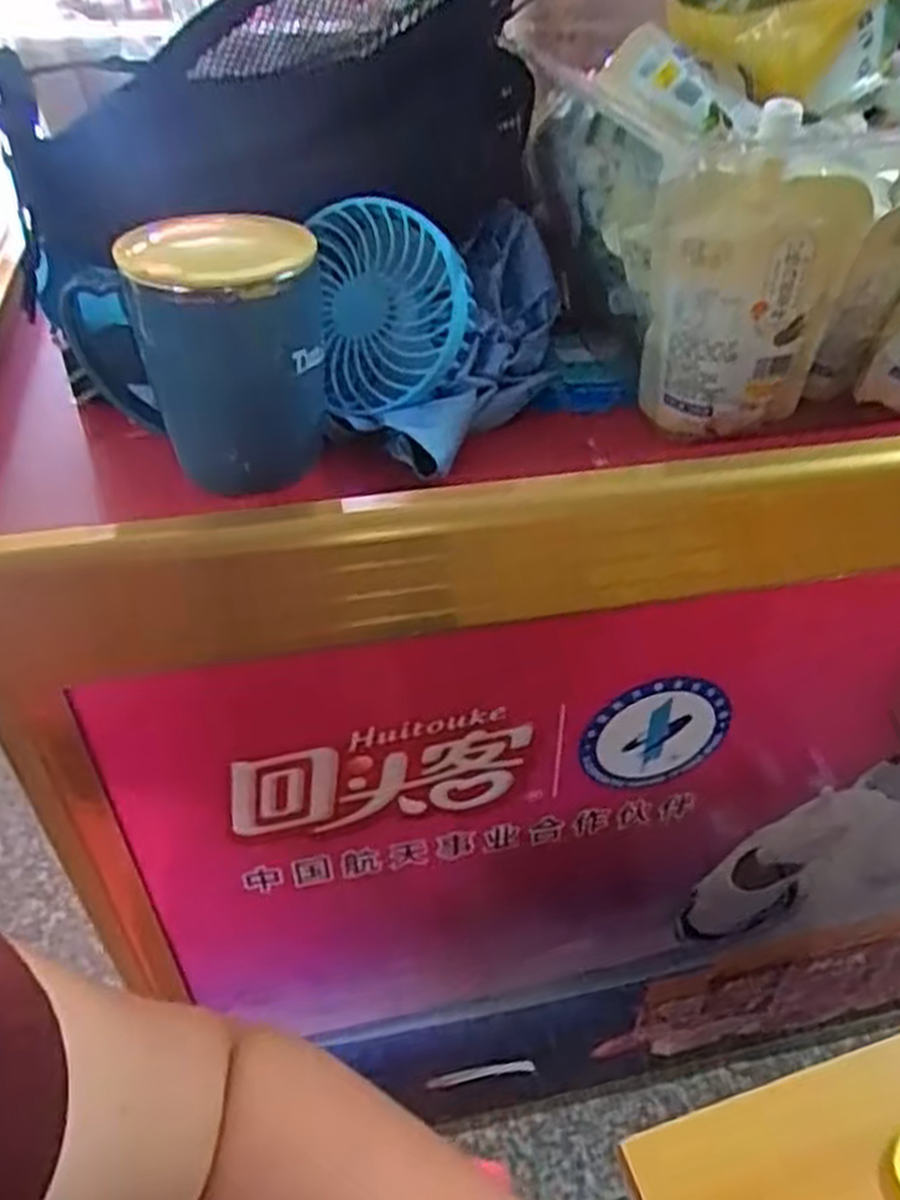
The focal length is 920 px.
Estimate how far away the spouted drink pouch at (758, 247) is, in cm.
43.3
